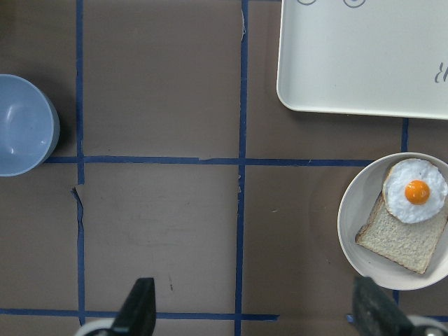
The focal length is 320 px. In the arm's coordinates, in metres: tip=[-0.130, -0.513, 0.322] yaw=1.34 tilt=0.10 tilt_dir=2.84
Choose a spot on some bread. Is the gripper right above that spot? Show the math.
Bread: pixel (408, 244)
Where the gripper would land: (234, 204)
Error right in the image ≈ 0.250 m
Error up in the image ≈ -0.062 m
Image right, in the arm's axes = (cos(yaw), sin(yaw)) = (cos(1.34), sin(1.34)) = (0.229, 0.973)
Image up, in the arm's axes = (-sin(yaw), cos(yaw)) = (-0.973, 0.229)
Move = error right × image right + error up × image up = 0.250 × (0.229, 0.973) + (-0.062) × (-0.973, 0.229) = (0.118, 0.229) m
New position = tip + move = (-0.130, -0.513) + (0.118, 0.229) = (-0.012, -0.284) m
Distance to move = √(0.118² + 0.229²) = 0.258 m
Lined up (within 0.02 m)? 0.258 ≥ 0.02, so no
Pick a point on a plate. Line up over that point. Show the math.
Plate: pixel (390, 276)
Where the gripper would land: (234, 204)
Error right in the image ≈ 0.228 m
Error up in the image ≈ -0.109 m
Image right, in the arm's axes = (cos(yaw), sin(yaw)) = (cos(1.34), sin(1.34)) = (0.229, 0.973)
Image up, in the arm's axes = (-sin(yaw), cos(yaw)) = (-0.973, 0.229)
Move = error right × image right + error up × image up = 0.228 × (0.229, 0.973) + (-0.109) × (-0.973, 0.229) = (0.158, 0.197) m
New position = tip + move = (-0.130, -0.513) + (0.158, 0.197) = (0.028, -0.316) m
Distance to move = √(0.158² + 0.197²) = 0.253 m
Lined up already (within 0.02 m)? 0.253 ≥ 0.02, so no
